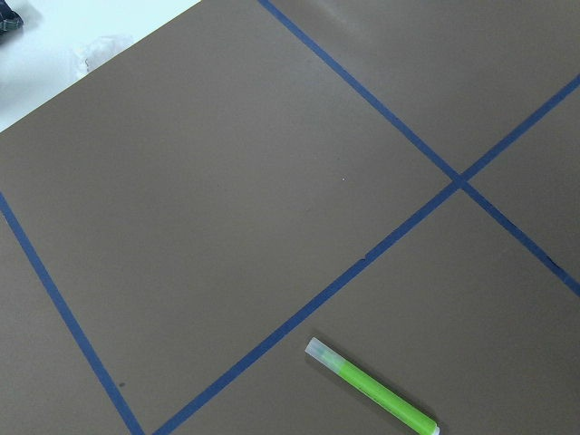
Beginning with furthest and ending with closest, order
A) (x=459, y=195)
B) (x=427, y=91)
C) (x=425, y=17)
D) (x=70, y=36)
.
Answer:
(x=70, y=36) → (x=425, y=17) → (x=427, y=91) → (x=459, y=195)

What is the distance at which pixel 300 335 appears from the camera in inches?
16.09

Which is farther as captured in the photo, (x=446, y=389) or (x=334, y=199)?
(x=334, y=199)

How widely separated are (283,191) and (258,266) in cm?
8.7

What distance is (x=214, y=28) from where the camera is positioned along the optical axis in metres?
0.54

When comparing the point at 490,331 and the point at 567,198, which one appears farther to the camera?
the point at 567,198

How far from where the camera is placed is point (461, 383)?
0.38m

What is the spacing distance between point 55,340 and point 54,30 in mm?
540

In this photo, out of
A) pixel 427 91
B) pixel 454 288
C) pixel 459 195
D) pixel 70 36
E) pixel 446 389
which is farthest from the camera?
pixel 70 36

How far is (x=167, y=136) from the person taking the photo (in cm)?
49.4

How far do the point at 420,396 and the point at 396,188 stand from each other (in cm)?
20.7

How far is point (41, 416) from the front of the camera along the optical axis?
0.40m

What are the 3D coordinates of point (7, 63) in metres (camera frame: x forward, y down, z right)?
(0.682, -0.254, -0.461)

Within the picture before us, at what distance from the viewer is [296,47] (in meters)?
0.52

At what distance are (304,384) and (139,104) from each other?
14.71 inches

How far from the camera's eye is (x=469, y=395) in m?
0.38

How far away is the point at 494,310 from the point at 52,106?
554mm

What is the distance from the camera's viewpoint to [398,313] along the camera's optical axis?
409 mm

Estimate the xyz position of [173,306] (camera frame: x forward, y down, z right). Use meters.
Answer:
(0.427, 0.089, -0.118)

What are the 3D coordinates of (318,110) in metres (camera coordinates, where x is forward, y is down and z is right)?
(0.491, -0.128, 0.033)

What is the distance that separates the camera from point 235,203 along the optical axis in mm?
460

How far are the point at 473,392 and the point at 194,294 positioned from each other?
0.28m
